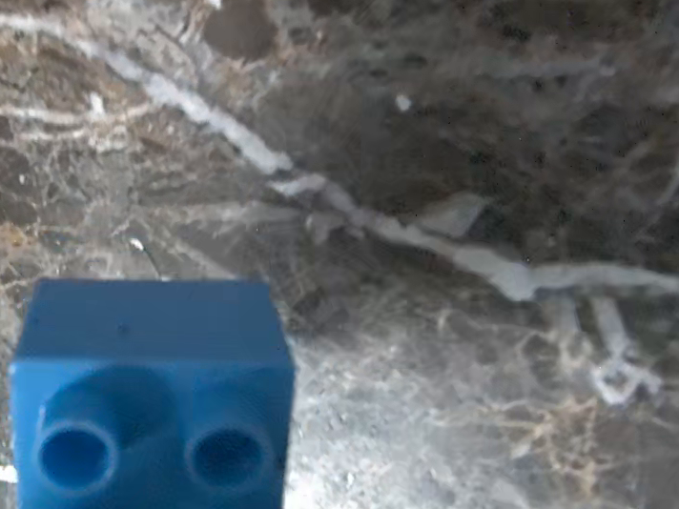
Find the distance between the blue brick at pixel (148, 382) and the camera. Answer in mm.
70 millimeters.

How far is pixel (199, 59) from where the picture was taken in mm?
About 143 millimeters.

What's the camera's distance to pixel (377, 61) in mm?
It's roughly 143 millimeters from the lens.

